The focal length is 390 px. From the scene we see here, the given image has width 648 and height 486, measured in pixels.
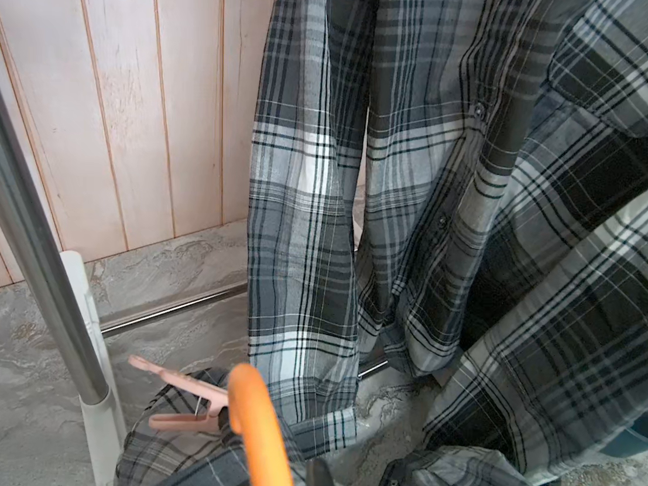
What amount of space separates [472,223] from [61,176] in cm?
43.1

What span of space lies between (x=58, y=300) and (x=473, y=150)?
0.306m

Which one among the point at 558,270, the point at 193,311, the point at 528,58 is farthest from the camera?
the point at 193,311

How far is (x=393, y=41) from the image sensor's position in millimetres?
282

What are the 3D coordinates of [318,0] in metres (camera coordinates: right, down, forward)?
(-0.005, -0.149, 0.264)

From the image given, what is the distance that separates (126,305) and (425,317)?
34.7 centimetres

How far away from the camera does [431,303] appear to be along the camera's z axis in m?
0.379

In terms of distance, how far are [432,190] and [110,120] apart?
0.351 m

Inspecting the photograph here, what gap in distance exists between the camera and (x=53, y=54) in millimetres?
361

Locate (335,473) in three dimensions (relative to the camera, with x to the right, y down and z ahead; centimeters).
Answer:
(1.1, 21.6, 38.8)

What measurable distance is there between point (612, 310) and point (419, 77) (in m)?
0.198

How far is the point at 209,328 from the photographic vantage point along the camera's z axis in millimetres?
466

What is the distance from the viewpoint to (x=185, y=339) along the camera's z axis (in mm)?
449

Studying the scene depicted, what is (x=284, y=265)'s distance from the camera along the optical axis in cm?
33.3

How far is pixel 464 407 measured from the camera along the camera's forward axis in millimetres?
366

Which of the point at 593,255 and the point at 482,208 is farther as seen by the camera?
the point at 482,208

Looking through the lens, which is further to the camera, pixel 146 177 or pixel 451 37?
pixel 146 177

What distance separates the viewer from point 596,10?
227 mm

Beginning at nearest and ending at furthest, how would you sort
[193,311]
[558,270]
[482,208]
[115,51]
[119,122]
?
1. [558,270]
2. [482,208]
3. [115,51]
4. [119,122]
5. [193,311]

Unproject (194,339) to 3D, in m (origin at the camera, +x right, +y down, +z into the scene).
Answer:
(-0.155, 0.108, 0.452)

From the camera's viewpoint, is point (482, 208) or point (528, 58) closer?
point (528, 58)

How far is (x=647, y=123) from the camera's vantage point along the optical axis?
9.62 inches

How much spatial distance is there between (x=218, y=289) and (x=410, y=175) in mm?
288
